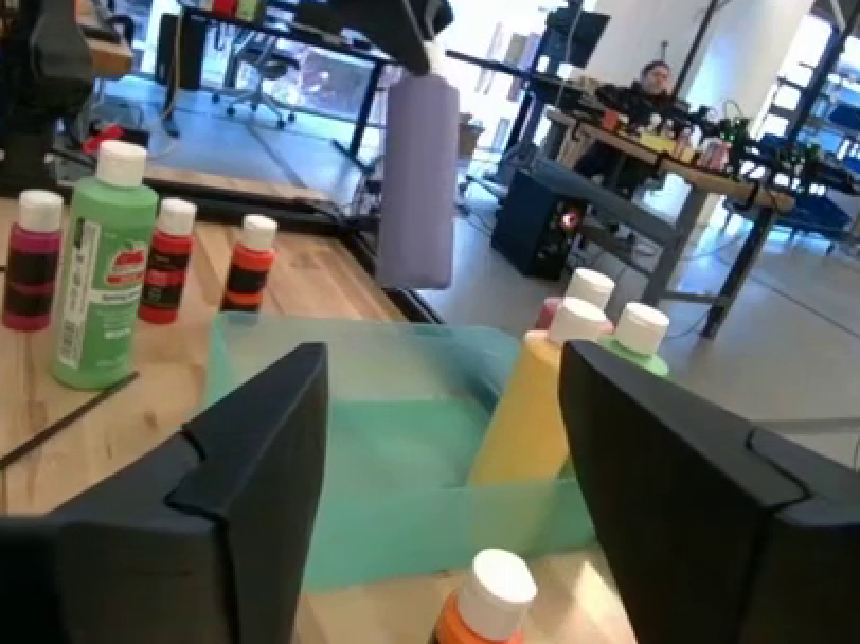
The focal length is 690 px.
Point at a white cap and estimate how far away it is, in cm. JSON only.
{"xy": [494, 600], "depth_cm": 25.9}
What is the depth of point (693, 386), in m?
2.950
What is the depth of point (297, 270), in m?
0.740
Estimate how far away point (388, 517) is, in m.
0.350
